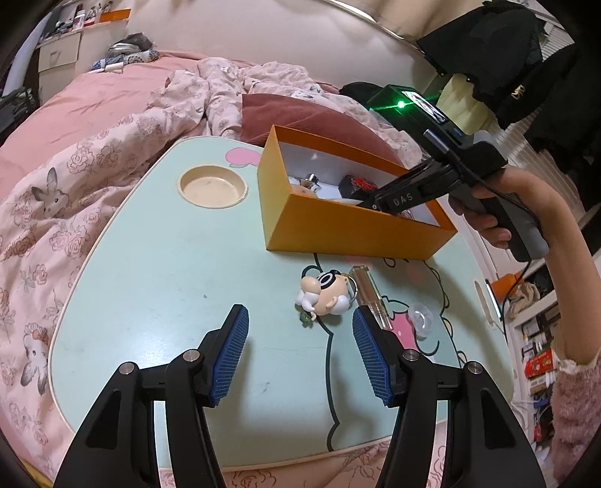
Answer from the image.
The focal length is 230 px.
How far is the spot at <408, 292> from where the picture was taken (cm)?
24.8 centimeters.
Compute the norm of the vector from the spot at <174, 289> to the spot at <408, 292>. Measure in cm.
24.2 centimeters.
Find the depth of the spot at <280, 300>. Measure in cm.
18.2 centimeters.
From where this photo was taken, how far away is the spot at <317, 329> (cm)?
17.8 centimeters.
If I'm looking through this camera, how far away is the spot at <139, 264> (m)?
0.149 meters.
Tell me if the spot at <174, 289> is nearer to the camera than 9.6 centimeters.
No.
